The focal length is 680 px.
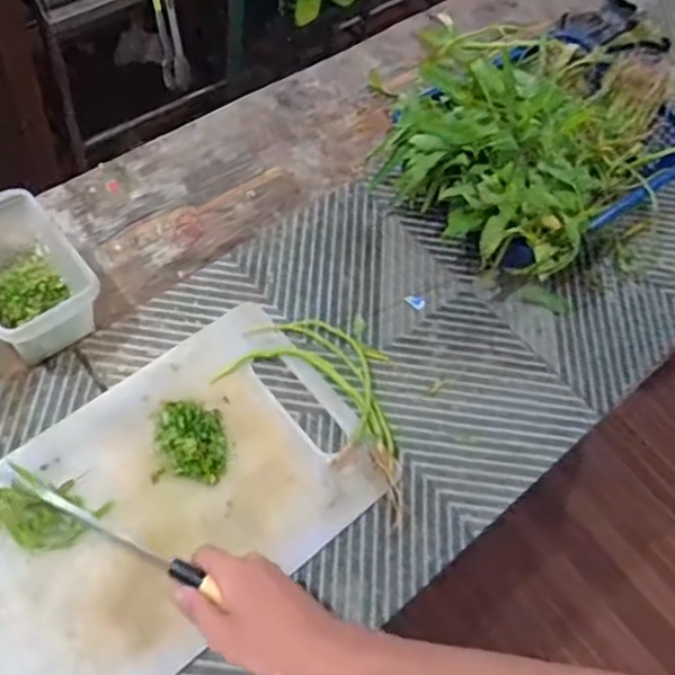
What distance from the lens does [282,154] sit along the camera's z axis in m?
0.862

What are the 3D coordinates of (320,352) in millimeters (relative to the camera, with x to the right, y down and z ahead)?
(-19, 15, 732)

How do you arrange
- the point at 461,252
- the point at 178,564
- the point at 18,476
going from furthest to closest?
1. the point at 461,252
2. the point at 18,476
3. the point at 178,564

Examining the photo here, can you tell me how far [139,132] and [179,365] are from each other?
4.382 ft

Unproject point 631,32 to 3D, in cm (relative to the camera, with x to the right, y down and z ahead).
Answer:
(43.4, -45.4, 103.9)

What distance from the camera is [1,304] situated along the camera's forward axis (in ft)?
2.193

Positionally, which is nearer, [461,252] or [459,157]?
[459,157]

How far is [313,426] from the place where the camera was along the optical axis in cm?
69.9

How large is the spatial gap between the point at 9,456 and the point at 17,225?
24.9 cm

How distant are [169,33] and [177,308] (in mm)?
912

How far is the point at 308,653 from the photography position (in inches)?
19.58

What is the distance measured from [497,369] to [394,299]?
5.31 inches

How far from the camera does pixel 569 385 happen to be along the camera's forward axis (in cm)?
78.1

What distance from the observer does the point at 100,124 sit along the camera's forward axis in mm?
2173

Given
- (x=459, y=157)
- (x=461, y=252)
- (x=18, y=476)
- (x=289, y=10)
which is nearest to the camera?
(x=18, y=476)

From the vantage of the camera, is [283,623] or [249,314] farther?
[249,314]

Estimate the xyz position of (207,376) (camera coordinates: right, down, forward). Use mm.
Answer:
(-135, 41, 703)

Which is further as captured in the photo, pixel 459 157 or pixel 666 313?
pixel 666 313

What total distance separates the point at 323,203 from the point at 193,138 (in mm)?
191

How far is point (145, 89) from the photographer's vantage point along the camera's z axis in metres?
2.114

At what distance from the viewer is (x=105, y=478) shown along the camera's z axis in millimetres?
633

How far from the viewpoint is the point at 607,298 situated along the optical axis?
0.854 m

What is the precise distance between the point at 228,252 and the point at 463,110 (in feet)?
0.986
